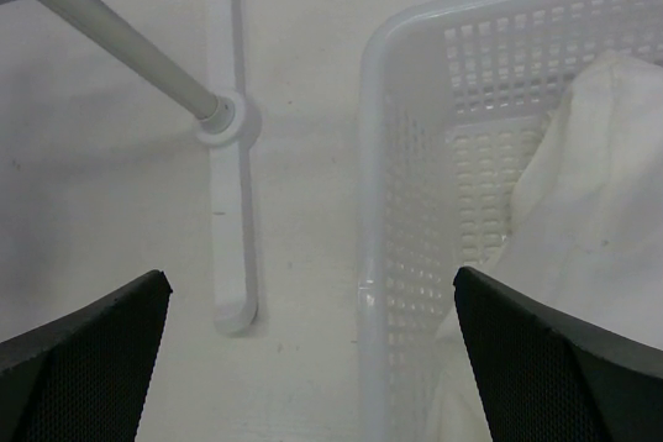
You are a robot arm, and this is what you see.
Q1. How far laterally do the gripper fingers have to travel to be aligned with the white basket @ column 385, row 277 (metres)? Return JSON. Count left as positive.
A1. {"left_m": -0.04}

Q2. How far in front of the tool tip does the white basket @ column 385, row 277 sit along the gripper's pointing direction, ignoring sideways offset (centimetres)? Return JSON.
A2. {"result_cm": 6}

